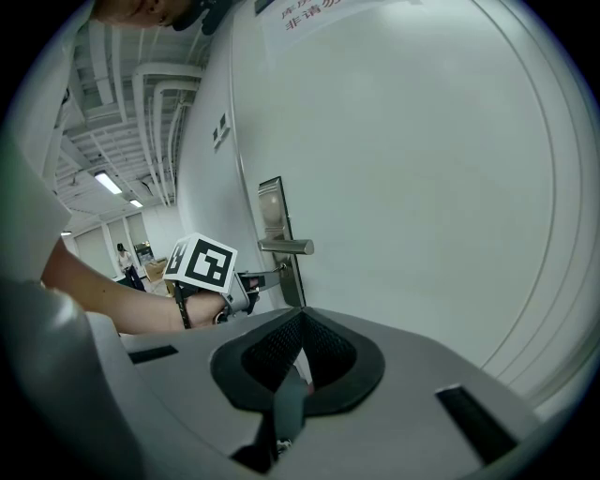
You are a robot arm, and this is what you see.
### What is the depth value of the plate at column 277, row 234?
I'd say 300 millimeters.

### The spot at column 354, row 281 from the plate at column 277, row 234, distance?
It comes to 179 millimeters.

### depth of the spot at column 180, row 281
Roughly 136 millimeters from the viewpoint.

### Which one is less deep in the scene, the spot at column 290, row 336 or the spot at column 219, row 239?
The spot at column 290, row 336 is closest.

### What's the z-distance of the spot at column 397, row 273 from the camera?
Close to 182 millimeters.

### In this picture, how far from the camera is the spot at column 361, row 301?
Maybe 234 millimeters.

